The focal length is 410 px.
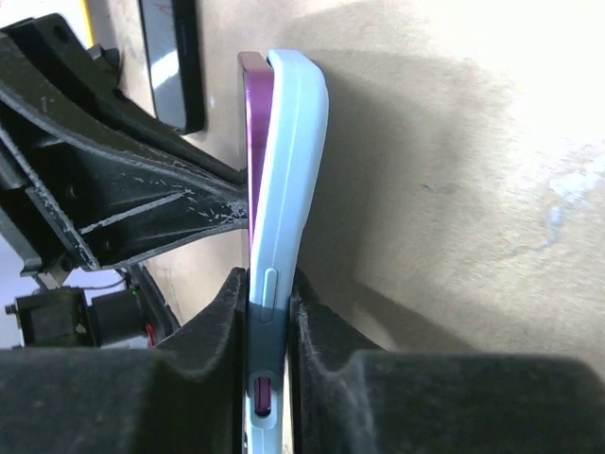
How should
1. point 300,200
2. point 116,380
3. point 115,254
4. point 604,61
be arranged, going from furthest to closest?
point 115,254
point 300,200
point 604,61
point 116,380

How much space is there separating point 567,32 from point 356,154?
6.6 centimetres

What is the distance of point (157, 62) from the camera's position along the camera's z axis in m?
0.258

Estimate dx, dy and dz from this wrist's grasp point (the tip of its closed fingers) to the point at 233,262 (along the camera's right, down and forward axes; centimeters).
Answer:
(-3.1, 0.4, 10.1)

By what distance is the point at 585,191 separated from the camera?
83 mm

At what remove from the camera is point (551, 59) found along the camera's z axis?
0.084 metres

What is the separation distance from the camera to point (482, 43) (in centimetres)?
9.5

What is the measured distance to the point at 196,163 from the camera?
175 mm

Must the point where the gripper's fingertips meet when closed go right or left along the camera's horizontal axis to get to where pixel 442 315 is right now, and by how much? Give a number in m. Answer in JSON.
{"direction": "right", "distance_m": 0.052}

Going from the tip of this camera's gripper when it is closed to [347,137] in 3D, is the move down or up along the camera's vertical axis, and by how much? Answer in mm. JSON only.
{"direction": "up", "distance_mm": 47}

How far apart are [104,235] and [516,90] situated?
6.56 inches

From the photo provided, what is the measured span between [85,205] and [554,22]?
6.71 inches

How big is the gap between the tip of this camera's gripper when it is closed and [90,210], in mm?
87

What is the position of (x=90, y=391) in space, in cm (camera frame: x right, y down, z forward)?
(-1.7, 1.3, 3.1)

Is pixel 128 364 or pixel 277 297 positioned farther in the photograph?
pixel 277 297

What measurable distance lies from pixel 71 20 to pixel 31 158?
341mm

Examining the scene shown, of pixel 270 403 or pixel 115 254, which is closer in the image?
pixel 270 403

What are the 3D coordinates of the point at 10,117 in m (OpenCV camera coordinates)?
(-0.106, -0.040, 0.141)

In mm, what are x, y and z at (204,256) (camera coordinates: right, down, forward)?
(-72, 22, 294)

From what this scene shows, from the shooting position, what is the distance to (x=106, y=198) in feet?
0.562

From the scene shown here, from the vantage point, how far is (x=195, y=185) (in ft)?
0.562

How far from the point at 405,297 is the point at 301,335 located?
51mm

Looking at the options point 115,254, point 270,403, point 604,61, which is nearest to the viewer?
point 604,61

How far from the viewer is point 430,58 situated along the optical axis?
10.7 cm

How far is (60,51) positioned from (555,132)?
173mm

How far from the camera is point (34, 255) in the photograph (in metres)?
0.163

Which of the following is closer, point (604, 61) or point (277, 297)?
point (604, 61)
